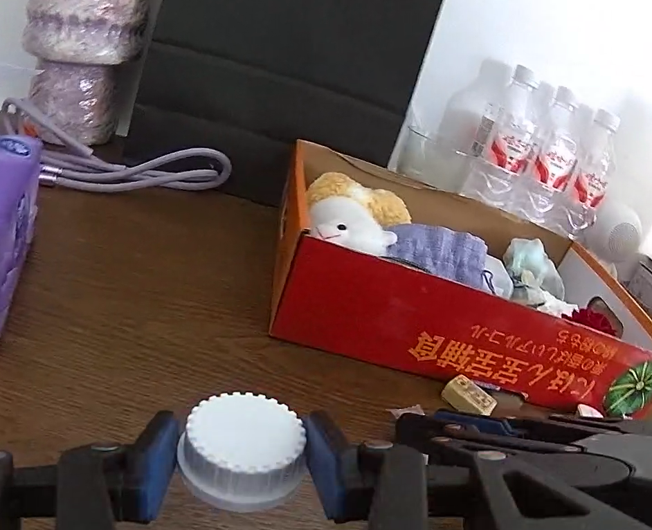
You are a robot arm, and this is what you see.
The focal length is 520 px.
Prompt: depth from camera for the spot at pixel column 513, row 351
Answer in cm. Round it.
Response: Around 32 cm.

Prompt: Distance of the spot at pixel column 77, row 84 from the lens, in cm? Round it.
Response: Around 46 cm.

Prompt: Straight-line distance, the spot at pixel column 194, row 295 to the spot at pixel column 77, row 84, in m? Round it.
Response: Around 0.30 m.

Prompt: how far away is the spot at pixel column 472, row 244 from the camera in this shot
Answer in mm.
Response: Around 410 mm.

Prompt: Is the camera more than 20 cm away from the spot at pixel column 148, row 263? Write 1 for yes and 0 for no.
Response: 1

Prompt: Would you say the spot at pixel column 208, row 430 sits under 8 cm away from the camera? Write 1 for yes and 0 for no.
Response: 0

